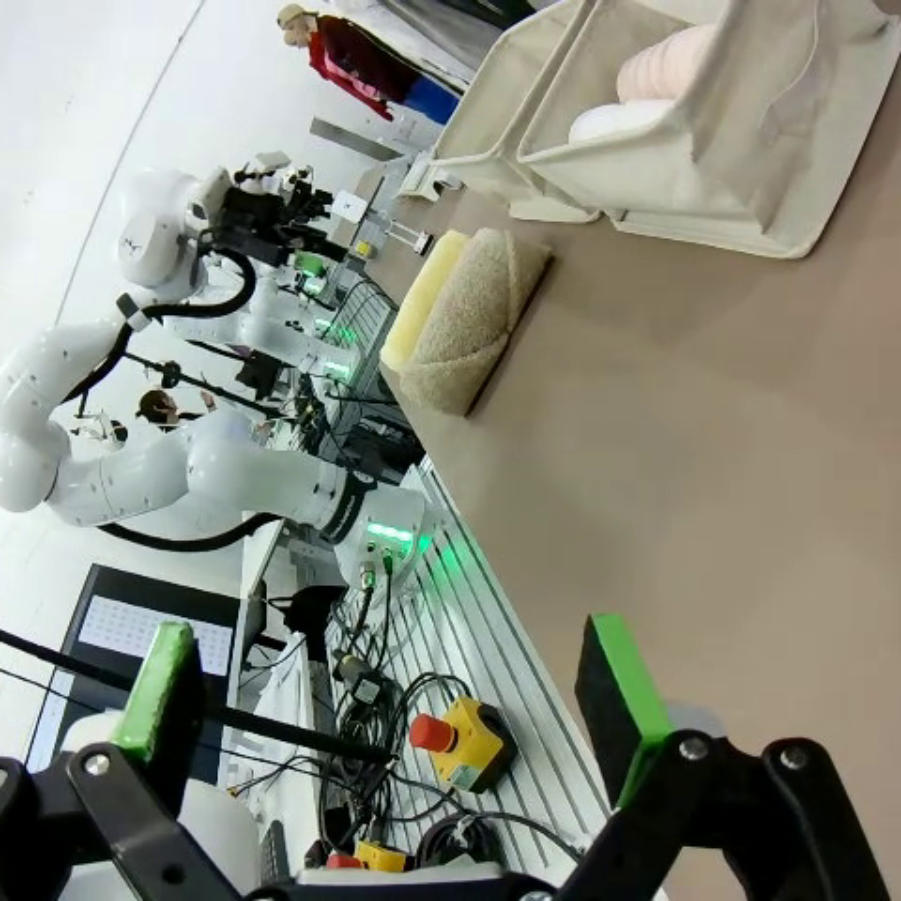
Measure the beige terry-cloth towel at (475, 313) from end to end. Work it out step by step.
True size ≈ 20.2 cm
Endpoints: (429, 406), (513, 238)
Size in the image = √((513 − 429)² + (406 − 238)²) = 188 px
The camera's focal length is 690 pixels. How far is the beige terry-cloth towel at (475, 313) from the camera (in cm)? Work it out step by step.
Depth = focal length × true size ÷ size in the image = 690 × 20.2 ÷ 188 = 74.1 cm
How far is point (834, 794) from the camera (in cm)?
7.9
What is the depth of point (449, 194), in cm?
215.4
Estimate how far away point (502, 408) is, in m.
0.693
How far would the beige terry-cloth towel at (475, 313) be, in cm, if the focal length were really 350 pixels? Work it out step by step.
Depth = focal length × true size ÷ size in the image = 350 × 20.2 ÷ 188 = 37.6 cm
